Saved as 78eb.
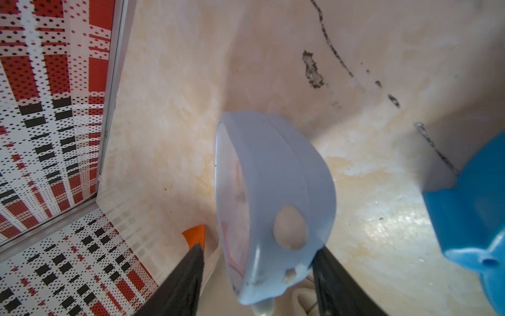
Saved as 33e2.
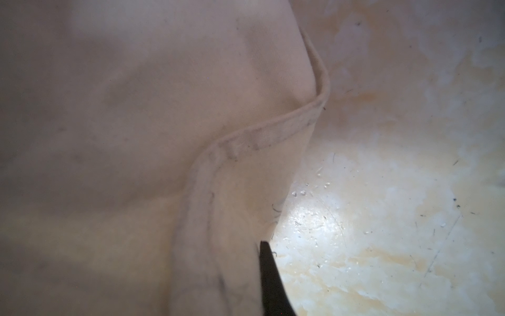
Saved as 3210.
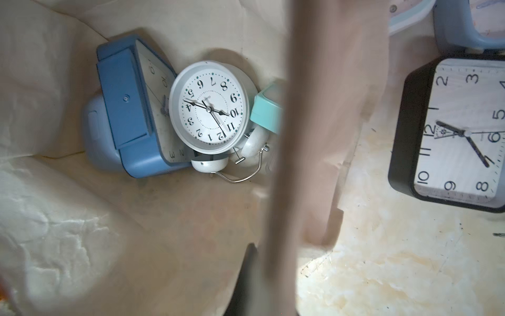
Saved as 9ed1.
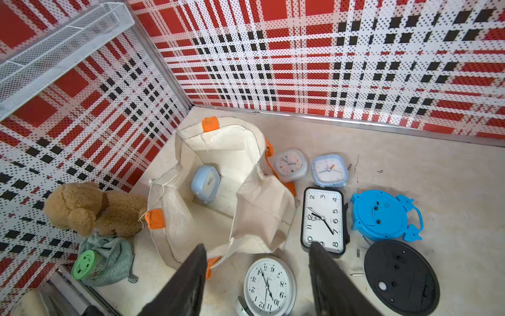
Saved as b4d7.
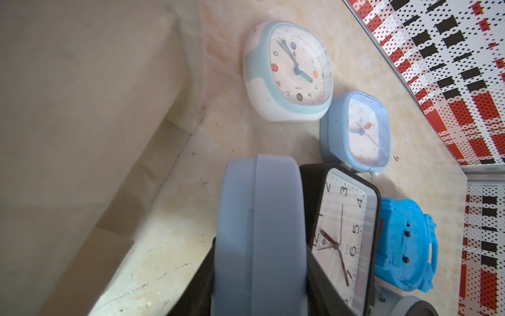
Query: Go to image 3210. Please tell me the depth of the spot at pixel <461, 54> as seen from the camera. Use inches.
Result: The spot at pixel <461, 54> sits 7.2 inches from the camera.
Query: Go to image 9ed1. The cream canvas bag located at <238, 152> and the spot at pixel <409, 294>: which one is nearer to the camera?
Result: In the comparison between the cream canvas bag located at <238, 152> and the spot at pixel <409, 294>, the closer to the camera is the spot at pixel <409, 294>.
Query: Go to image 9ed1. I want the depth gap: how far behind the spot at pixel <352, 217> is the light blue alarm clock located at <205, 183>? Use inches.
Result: The extra depth of the light blue alarm clock located at <205, 183> over the spot at pixel <352, 217> is 3.2 inches.
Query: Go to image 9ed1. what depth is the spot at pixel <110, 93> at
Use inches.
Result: The spot at pixel <110, 93> is at a depth of 24.7 inches.
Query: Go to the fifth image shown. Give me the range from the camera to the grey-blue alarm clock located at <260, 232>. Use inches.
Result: The grey-blue alarm clock located at <260, 232> has a depth from the camera of 2.9 inches.
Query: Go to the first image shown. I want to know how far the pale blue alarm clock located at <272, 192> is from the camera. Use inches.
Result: The range from the camera to the pale blue alarm clock located at <272, 192> is 2.9 inches.
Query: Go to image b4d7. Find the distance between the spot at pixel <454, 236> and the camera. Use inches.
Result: The spot at pixel <454, 236> is at a depth of 15.5 inches.
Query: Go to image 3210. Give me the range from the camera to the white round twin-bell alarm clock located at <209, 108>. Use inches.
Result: The estimated depth of the white round twin-bell alarm clock located at <209, 108> from the camera is 8.1 inches.
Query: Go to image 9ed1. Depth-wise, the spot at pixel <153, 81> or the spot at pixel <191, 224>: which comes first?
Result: Of the spot at pixel <191, 224> and the spot at pixel <153, 81>, the one nearer the lens is the spot at pixel <191, 224>.
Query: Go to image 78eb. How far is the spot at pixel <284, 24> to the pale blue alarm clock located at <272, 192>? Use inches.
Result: The estimated distance from the pale blue alarm clock located at <272, 192> to the spot at pixel <284, 24> is 4.0 inches.
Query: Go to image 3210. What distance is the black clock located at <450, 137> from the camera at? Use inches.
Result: Seen from the camera, the black clock located at <450, 137> lies at a depth of 7.5 inches.
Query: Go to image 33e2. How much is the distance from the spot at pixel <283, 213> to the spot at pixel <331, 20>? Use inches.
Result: The spot at pixel <283, 213> and the spot at pixel <331, 20> sit about 6.2 inches from each other.
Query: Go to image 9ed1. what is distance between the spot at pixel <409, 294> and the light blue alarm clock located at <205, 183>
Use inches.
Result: distance from the spot at pixel <409, 294> to the light blue alarm clock located at <205, 183> is roughly 19.7 inches
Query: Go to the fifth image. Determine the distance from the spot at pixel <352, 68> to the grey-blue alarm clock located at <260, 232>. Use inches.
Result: distance from the spot at pixel <352, 68> to the grey-blue alarm clock located at <260, 232> is roughly 11.9 inches
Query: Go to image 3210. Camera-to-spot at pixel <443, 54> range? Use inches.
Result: The distance between the camera and the spot at pixel <443, 54> comes out to 8.3 inches.
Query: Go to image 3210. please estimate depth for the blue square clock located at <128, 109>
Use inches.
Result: The blue square clock located at <128, 109> has a depth from the camera of 7.4 inches.
